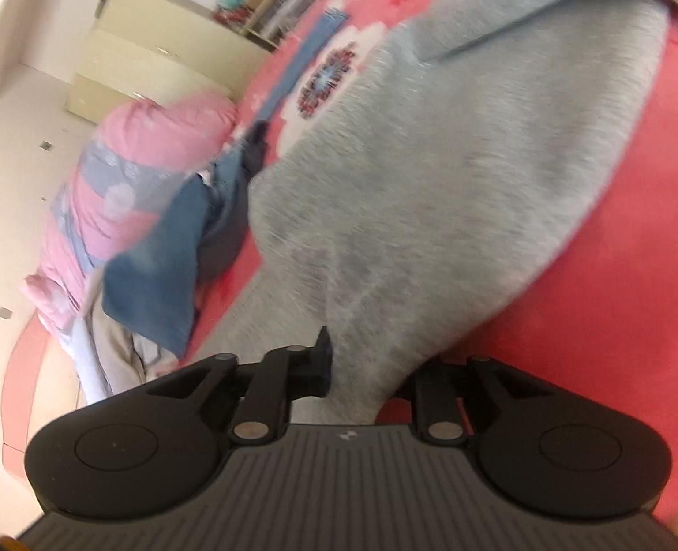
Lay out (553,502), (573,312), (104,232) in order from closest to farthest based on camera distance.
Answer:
(553,502) < (573,312) < (104,232)

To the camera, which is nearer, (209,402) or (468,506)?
(468,506)

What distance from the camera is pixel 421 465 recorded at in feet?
0.17

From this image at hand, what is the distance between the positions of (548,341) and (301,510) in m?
0.10

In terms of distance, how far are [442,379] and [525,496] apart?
46mm

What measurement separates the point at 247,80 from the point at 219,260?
1975mm

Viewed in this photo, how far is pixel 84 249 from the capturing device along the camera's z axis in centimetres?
80.2

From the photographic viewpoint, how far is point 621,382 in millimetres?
73

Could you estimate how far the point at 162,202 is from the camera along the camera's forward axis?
2.776 feet

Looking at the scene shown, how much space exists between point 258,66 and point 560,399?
7.723 ft

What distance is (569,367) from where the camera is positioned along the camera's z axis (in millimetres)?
91

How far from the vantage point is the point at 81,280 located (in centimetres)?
78.7

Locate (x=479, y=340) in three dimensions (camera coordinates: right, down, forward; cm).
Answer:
(5.8, 2.7, 12.5)

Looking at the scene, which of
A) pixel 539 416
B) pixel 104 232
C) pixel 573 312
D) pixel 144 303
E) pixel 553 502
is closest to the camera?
pixel 553 502

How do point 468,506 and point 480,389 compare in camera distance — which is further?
point 480,389

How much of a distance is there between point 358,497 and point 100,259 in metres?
1.05

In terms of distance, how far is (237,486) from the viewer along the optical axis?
0.04 m

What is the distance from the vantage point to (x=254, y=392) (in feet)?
0.25

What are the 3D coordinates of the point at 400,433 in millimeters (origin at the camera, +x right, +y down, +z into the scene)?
(12, 32, 60)

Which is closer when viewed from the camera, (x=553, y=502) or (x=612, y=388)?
(x=553, y=502)

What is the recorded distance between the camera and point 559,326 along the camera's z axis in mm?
100

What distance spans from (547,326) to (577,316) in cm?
1.3

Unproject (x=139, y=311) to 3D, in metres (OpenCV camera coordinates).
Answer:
(-0.299, 0.053, 0.423)
